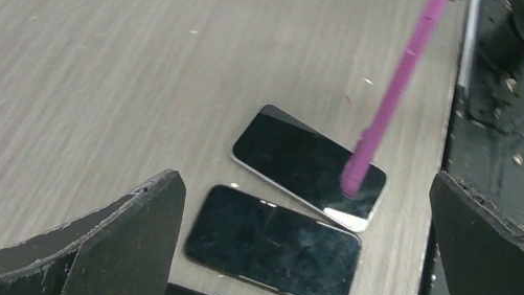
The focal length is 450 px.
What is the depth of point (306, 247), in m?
0.40
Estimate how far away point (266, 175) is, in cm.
42.2
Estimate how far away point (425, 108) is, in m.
0.50
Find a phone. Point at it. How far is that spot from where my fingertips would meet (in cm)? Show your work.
Where the fingertips would meet: pixel (313, 180), depth: about 14.9 cm
Phone: pixel (259, 243), depth: about 39.3 cm
Forward = object depth - fingertip depth = 39.3 - 14.9 = 24.4 cm
Right of the fingertips: about -5.2 cm
Down from the fingertips: about 8.5 cm
Distance = sqrt(forward^2 + right^2 + down^2) = sqrt(24.4^2 + (-5.2)^2 + 8.5^2) = 26.4 cm
